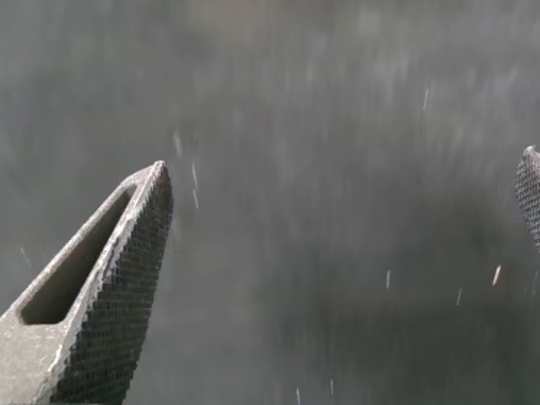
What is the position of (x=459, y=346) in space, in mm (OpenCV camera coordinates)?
(91, 69, 220)

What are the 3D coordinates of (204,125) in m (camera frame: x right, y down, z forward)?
(-0.042, -0.051, 0.311)

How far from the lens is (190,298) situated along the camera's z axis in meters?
0.250

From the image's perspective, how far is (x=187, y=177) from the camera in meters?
0.291

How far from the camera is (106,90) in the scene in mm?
340

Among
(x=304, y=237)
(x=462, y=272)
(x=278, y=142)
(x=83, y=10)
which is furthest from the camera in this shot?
(x=83, y=10)

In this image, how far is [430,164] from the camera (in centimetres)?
27.4

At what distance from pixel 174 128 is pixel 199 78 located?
46mm

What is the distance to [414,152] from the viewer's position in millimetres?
280

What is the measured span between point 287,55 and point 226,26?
0.060 m

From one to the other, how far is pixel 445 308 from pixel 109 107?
0.830ft

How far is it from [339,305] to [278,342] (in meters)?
0.035

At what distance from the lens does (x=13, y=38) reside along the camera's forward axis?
0.383m

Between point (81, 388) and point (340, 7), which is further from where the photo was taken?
point (340, 7)

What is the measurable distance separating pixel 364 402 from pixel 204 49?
265 mm

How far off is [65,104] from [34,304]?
11.32 inches

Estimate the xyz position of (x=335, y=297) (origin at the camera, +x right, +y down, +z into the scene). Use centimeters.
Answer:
(3.4, 4.9, 24.0)

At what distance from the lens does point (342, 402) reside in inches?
8.45

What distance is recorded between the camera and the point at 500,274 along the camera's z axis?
0.234 metres

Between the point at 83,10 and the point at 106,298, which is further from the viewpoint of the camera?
the point at 83,10

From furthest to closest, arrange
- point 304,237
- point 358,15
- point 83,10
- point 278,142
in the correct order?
point 83,10
point 358,15
point 278,142
point 304,237

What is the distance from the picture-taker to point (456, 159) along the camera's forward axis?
0.274 metres

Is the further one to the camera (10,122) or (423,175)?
(10,122)
